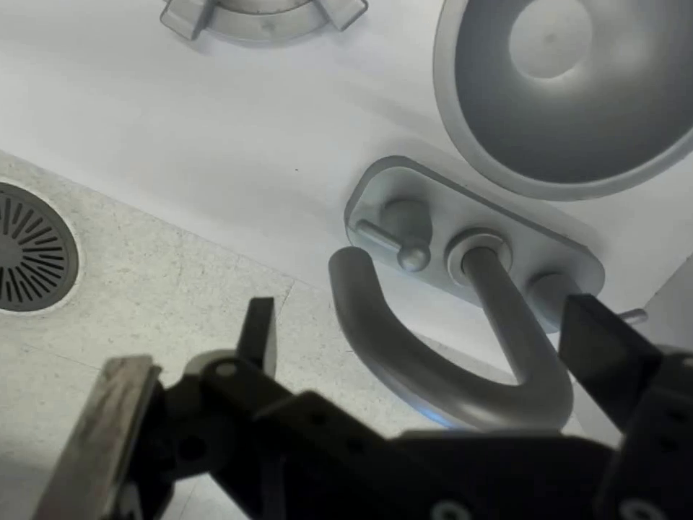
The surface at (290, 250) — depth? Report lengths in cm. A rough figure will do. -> 33
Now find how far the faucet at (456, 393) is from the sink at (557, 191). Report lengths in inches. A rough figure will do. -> 7
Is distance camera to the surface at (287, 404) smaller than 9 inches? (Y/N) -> Y
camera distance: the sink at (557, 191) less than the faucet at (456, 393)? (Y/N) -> N
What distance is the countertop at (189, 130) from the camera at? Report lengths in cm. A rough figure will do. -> 30
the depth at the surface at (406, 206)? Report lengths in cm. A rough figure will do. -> 29
